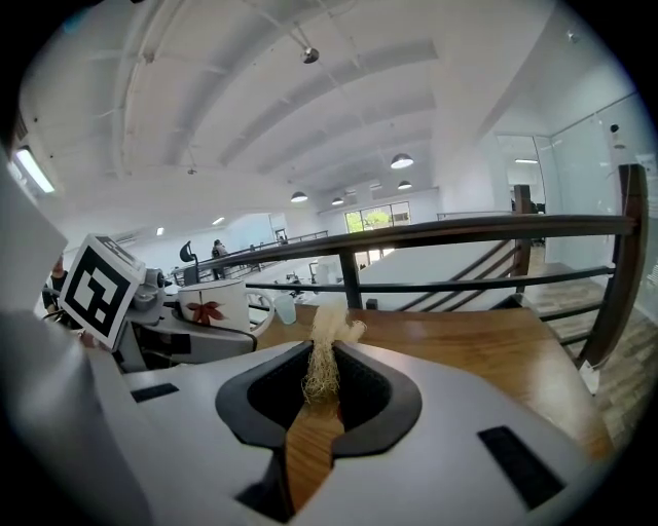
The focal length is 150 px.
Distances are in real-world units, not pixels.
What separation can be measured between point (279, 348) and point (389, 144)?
15.700 feet

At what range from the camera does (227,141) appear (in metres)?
2.39

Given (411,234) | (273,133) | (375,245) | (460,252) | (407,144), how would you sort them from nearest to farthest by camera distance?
(411,234), (375,245), (460,252), (273,133), (407,144)

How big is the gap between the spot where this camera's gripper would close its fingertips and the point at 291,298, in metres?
0.52

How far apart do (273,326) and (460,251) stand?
193.8cm

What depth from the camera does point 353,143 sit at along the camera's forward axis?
10.838 feet

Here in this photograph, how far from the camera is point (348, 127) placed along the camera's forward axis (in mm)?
2792

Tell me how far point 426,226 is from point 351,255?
30.0 cm

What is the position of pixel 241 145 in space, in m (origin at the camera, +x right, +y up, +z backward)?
(-1.829, 2.584, -2.653)

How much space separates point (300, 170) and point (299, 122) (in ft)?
5.44

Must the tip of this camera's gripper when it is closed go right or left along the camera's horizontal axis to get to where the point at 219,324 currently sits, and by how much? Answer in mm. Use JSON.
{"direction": "left", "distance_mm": 106}

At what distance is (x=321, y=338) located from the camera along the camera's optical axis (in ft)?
0.34

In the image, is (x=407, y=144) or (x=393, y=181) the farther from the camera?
(x=393, y=181)

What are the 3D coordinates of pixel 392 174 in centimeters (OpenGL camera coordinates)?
(218.9, 295.7, -446.7)

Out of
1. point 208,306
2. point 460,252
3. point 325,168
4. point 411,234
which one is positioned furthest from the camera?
point 325,168

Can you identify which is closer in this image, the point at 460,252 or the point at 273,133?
the point at 460,252

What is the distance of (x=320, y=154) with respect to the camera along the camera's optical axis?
142.38 inches

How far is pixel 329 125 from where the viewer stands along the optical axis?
2.70 meters

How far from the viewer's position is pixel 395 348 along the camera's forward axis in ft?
1.17

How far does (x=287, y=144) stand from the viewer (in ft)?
9.98

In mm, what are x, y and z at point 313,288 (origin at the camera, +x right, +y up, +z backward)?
(-63, -123, -786)

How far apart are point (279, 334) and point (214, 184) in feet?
14.14

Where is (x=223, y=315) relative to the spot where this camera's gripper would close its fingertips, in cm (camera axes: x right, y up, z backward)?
(-10.2, -0.2, -3.8)

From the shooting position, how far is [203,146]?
2.19 meters

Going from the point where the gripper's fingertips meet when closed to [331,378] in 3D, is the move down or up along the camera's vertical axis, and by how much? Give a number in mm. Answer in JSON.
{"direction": "down", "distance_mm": 22}

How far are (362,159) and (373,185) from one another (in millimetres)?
1183

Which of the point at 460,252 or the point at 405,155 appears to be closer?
the point at 460,252
